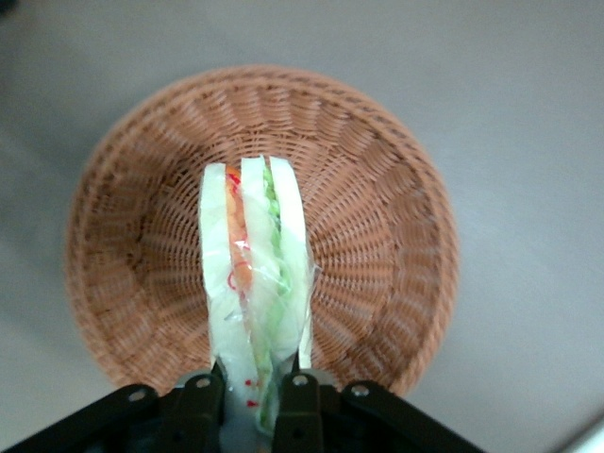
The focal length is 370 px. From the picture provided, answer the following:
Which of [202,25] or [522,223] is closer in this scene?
[202,25]

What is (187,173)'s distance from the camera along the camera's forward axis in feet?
0.978

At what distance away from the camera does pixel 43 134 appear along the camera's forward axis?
305 millimetres

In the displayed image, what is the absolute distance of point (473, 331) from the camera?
338 millimetres

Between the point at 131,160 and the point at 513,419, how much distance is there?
415 millimetres

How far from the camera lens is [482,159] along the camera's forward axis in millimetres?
311

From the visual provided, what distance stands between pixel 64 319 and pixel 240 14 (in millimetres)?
307

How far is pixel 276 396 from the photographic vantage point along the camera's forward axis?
0.437 feet

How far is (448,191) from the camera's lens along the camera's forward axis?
0.315 metres

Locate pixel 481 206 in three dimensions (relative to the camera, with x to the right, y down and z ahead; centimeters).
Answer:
(15.5, -2.2, 31.8)

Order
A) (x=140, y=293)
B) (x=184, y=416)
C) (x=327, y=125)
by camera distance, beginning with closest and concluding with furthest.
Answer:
(x=184, y=416)
(x=327, y=125)
(x=140, y=293)

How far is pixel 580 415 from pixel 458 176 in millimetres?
267

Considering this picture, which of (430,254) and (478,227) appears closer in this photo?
(430,254)

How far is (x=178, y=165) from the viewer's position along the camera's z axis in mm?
297

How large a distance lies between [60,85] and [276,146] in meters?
0.185

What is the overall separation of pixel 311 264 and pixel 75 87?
0.253 metres

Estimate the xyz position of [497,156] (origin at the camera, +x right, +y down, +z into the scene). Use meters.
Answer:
(0.165, -0.064, 0.310)

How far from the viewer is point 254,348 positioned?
142 mm

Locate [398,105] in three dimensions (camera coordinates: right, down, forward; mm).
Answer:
(78, -105, 303)

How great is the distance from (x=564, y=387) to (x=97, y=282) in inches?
16.87

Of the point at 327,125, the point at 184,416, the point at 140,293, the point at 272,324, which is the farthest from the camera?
the point at 140,293

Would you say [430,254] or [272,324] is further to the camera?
[430,254]

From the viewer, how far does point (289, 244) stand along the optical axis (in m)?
0.172
